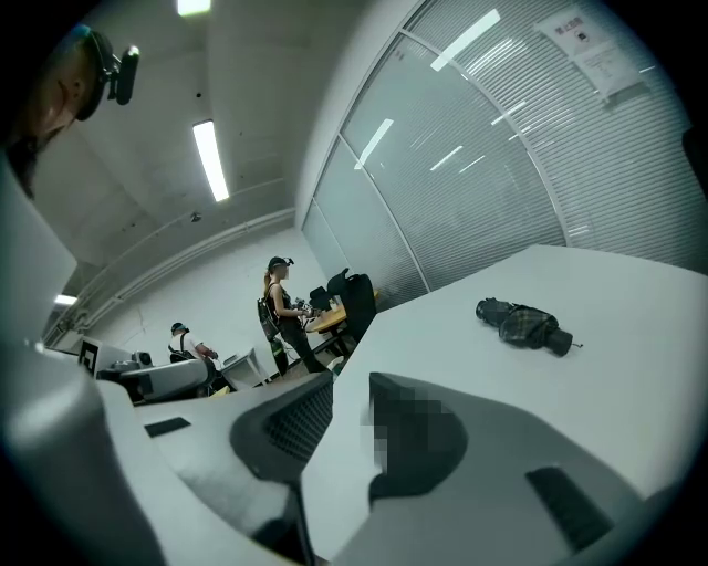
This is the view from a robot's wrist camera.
what is distance of the spot at pixel <412, 192> to the camera
(Unit: feet)
=> 3.6 feet
what is distance of the spot at pixel <210, 221> to the camera
(Unit: feet)
=> 7.4 feet
what is distance of the spot at pixel <297, 232> to the camera
(Unit: feet)
=> 10.1 feet
what is distance of the spot at pixel <366, 166> to the camera
(Unit: feet)
=> 4.2 feet
what is distance of the spot at pixel <459, 261> to the camera
(Unit: feet)
=> 3.5 feet
